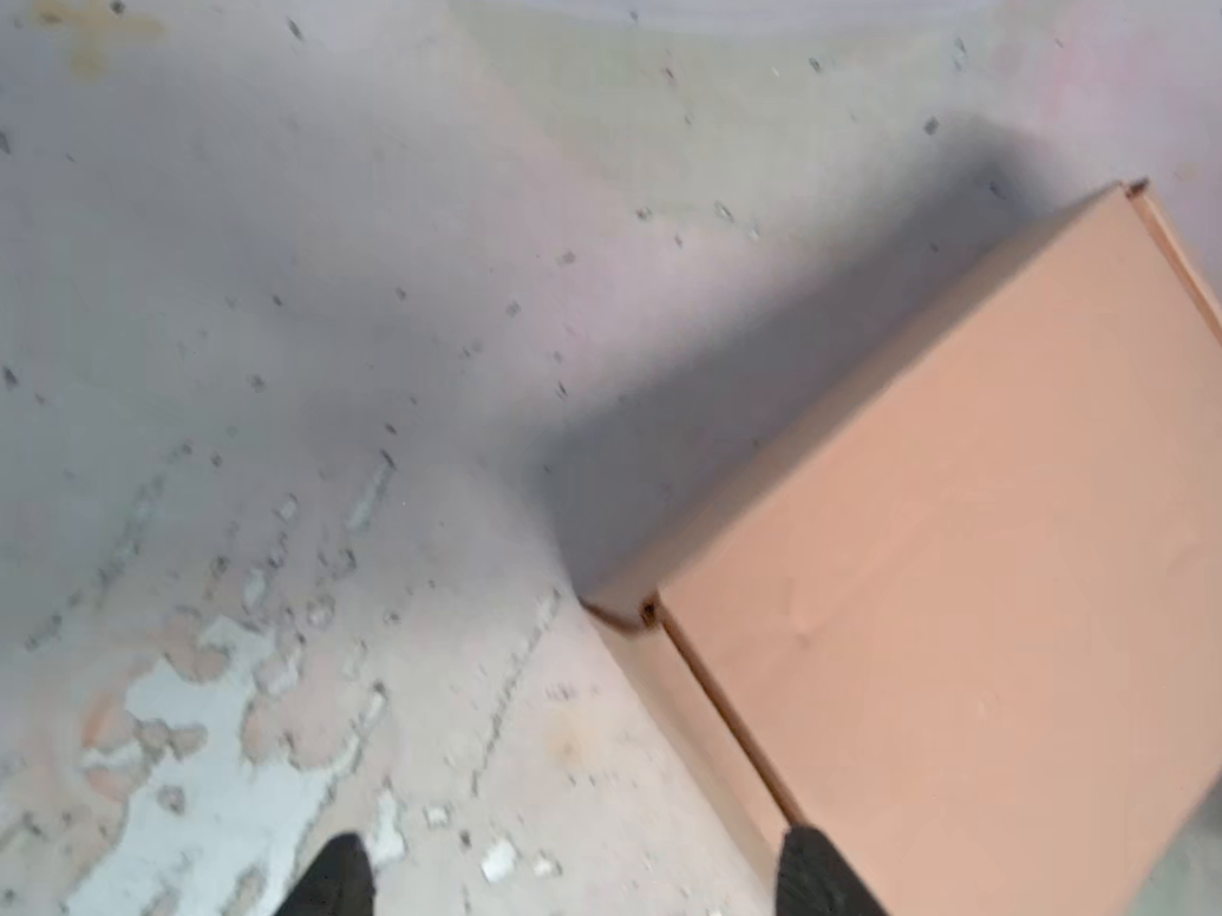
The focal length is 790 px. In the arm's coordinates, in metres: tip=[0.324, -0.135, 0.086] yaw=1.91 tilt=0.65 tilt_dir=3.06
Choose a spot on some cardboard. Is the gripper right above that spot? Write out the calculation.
Cardboard: at (966, 633)
Where the gripper would land: (448, 705)
Gap right in the image ≈ 0.096 m
Gap up in the image ≈ 0.016 m
Image right, in the arm's axes = (cos(yaw), sin(yaw)) = (cos(1.91), sin(1.91)) = (-0.333, 0.943)
Image up, in the arm's axes = (-sin(yaw), cos(yaw)) = (-0.943, -0.333)
Move = gap right × image right + gap up × image up = 0.096 × (-0.333, 0.943) + 0.016 × (-0.943, -0.333) = (-0.047, 0.085) m
Goal = tip + move = (0.324, -0.135) + (-0.047, 0.085) = (0.277, -0.050) m
Length of the move = √((-0.047)² + 0.085²) = 0.097 m
Lined up (within 0.02 m)? 0.097 ≥ 0.02, so no
